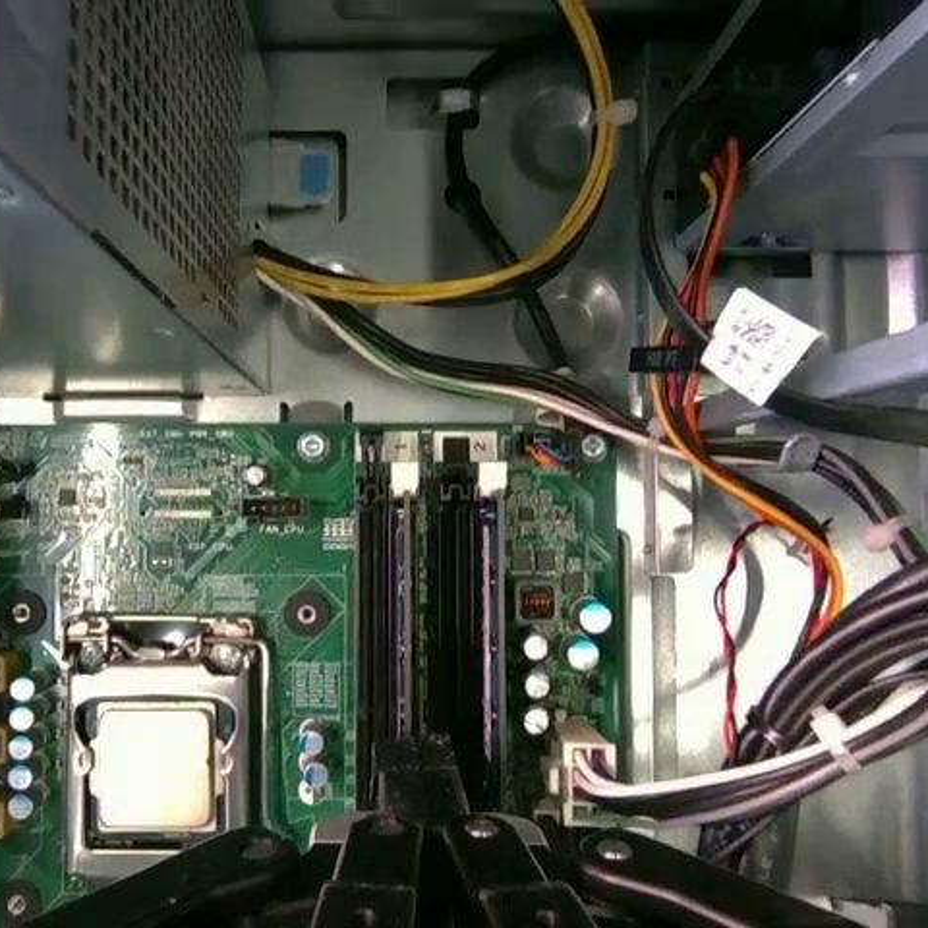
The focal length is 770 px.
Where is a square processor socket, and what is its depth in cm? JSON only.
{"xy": [153, 749], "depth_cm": 19.1}
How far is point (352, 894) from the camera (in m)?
0.084
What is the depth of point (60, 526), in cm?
20.1
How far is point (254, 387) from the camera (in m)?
0.198
